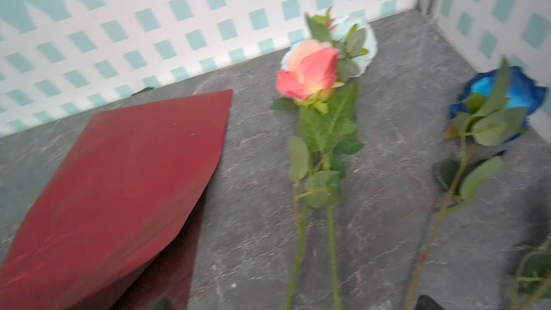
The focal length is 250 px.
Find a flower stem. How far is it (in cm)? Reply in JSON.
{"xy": [332, 232], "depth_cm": 23.4}
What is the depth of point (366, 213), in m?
0.260
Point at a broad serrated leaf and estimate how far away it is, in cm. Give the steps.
Pixel: (322, 187)
Opposite edges: (304, 188), (339, 188)
Span in the image = 339 - 304 = 35 px
Real span ≈ 3.5 cm
Distance = focal length · real span / span in the image = 250 · 3.5 / 35 = 25.0 cm
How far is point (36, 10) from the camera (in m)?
0.387
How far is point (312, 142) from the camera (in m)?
0.269
